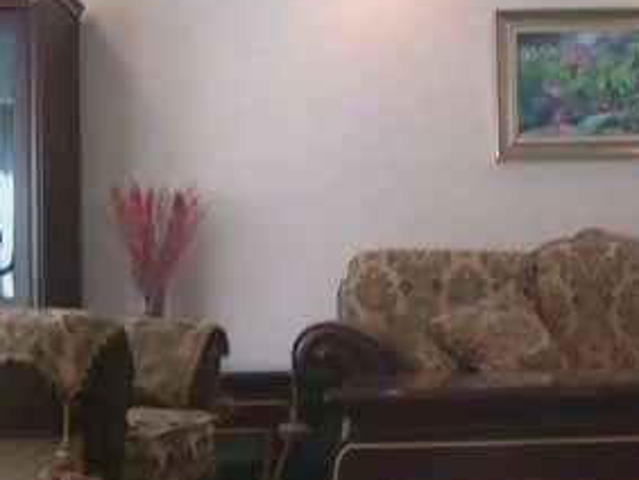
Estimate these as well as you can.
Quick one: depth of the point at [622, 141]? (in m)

3.720 m

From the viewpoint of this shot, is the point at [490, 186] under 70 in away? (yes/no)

No

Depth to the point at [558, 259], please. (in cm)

346.1 cm

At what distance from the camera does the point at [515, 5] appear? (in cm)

384.6 cm

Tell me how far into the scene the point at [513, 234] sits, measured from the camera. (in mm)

3735 mm

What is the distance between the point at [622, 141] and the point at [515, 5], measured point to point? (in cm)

74.2 cm

